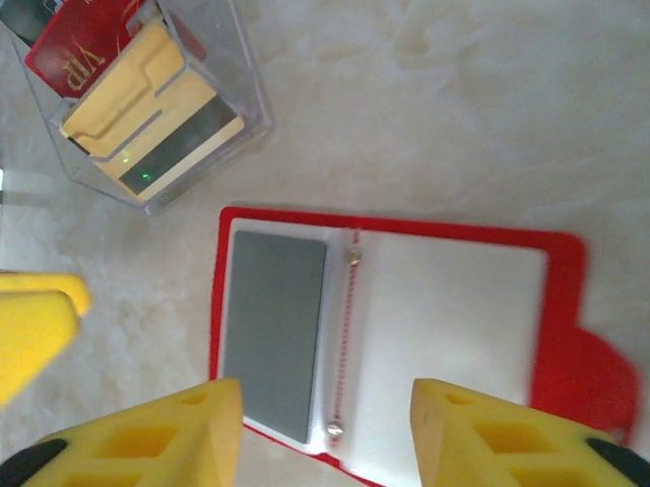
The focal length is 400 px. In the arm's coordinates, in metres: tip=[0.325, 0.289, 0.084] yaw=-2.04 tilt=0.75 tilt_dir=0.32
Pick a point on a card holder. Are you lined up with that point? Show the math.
Card holder: at (447, 335)
Where the gripper would land if lowered vertically: (418, 352)
Error right in the image ≈ 0.010 m
Error up in the image ≈ 0.006 m
Image right, in the arm's axes = (cos(yaw), sin(yaw)) = (cos(-2.04), sin(-2.04)) = (-0.452, -0.892)
Image up, in the arm's axes = (-sin(yaw), cos(yaw)) = (0.892, -0.452)
Move = error right × image right + error up × image up = 0.010 × (-0.452, -0.892) + 0.006 × (0.892, -0.452) = (0.001, -0.012) m
Goal = tip + move = (0.325, 0.289) + (0.001, -0.012) = (0.326, 0.277) m
Length of the move = √(0.001² + (-0.012)²) = 0.012 m
Lined up (within 0.02 m)? 0.012 < 0.02, so yes
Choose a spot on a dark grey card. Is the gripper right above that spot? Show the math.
Dark grey card: at (274, 330)
Where the gripper would land if lowered vertically: (418, 352)
Error right in the image ≈ -0.064 m
Error up in the image ≈ 0.002 m
Image right, in the arm's axes = (cos(yaw), sin(yaw)) = (cos(-2.04), sin(-2.04)) = (-0.452, -0.892)
Image up, in the arm's axes = (-sin(yaw), cos(yaw)) = (0.892, -0.452)
Move = error right × image right + error up × image up = -0.064 × (-0.452, -0.892) + 0.002 × (0.892, -0.452) = (0.031, 0.056) m
Goal = tip + move = (0.325, 0.289) + (0.031, 0.056) = (0.356, 0.345) m
Length of the move = √(0.031² + 0.056²) = 0.064 m
Lined up (within 0.02 m)? 0.064 ≥ 0.02, so no
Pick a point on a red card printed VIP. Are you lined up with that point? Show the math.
Red card printed VIP: at (71, 51)
Where the gripper would land if lowered vertically: (418, 352)
Error right in the image ≈ -0.159 m
Error up in the image ≈ 0.138 m
Image right, in the arm's axes = (cos(yaw), sin(yaw)) = (cos(-2.04), sin(-2.04)) = (-0.452, -0.892)
Image up, in the arm's axes = (-sin(yaw), cos(yaw)) = (0.892, -0.452)
Move = error right × image right + error up × image up = -0.159 × (-0.452, -0.892) + 0.138 × (0.892, -0.452) = (0.195, 0.079) m
Goal = tip + move = (0.325, 0.289) + (0.195, 0.079) = (0.520, 0.368) m
Length of the move = √(0.195² + 0.079²) = 0.210 m
Lined up (within 0.02 m)? 0.210 ≥ 0.02, so no
